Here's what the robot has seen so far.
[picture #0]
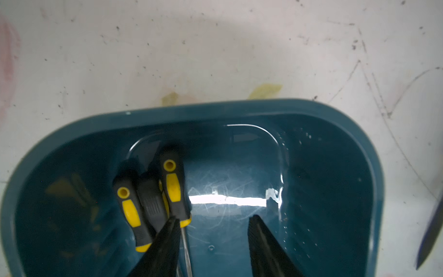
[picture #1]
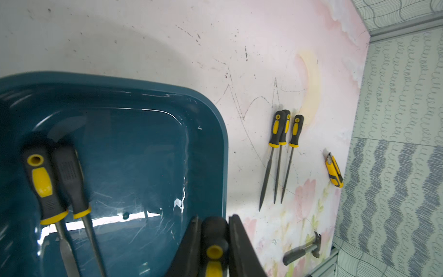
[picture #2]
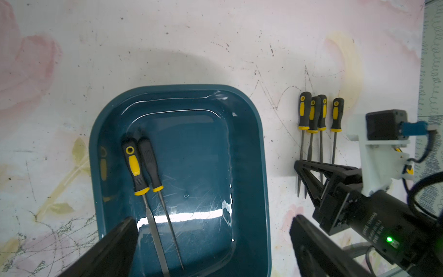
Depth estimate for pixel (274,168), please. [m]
0.284 m

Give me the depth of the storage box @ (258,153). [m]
0.192 m

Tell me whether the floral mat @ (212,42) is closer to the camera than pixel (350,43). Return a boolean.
true

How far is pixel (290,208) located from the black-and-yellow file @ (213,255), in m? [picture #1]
0.361 m

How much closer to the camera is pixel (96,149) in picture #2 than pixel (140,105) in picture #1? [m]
0.035 m

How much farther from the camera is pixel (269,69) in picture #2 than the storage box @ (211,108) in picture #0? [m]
0.208 m

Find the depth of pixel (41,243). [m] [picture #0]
0.073 m

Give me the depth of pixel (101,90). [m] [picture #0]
0.113 m

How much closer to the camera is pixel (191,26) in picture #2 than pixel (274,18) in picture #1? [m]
0.057 m

